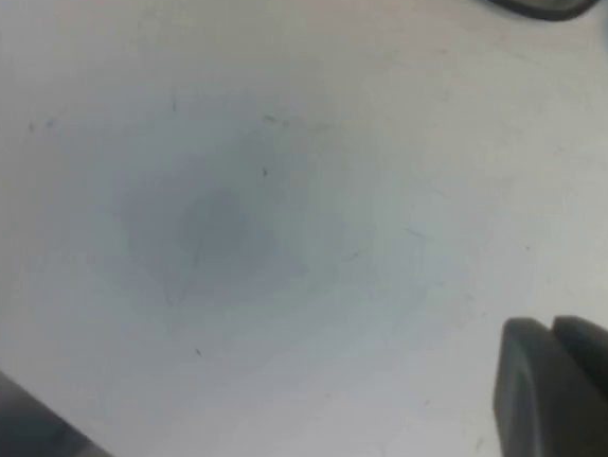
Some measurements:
What depth would a depth sensor at the camera report for pixel (x=170, y=398)? Maybe 30.0cm.
I'd like the distance from the camera to pixel (x=47, y=407). 31.9cm from the camera.
What's the range from the camera to pixel (x=501, y=207)? About 26.0cm.
how far pixel (x=47, y=407) from pixel (x=216, y=442) My estimate is 9.2cm.
